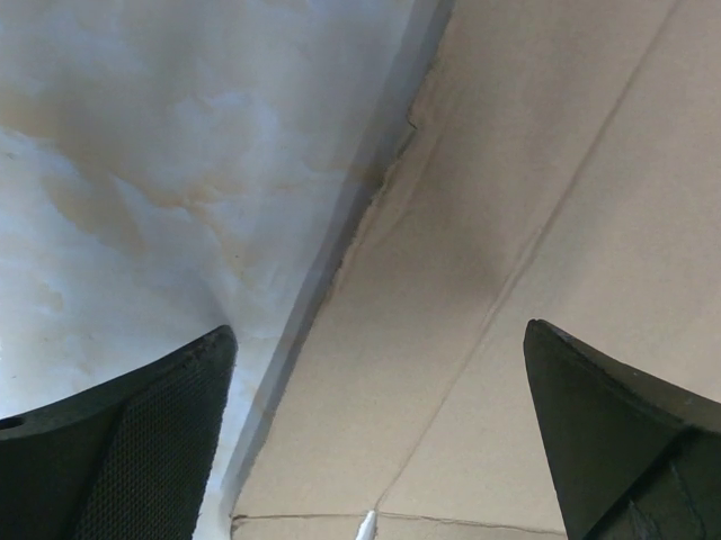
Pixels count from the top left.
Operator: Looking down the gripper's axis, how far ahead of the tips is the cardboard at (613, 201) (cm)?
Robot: approximately 3.8 cm
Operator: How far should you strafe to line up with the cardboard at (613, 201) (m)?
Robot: right by 0.076 m
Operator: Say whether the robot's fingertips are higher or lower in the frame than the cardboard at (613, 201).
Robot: lower
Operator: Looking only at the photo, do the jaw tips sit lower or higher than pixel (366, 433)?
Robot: higher
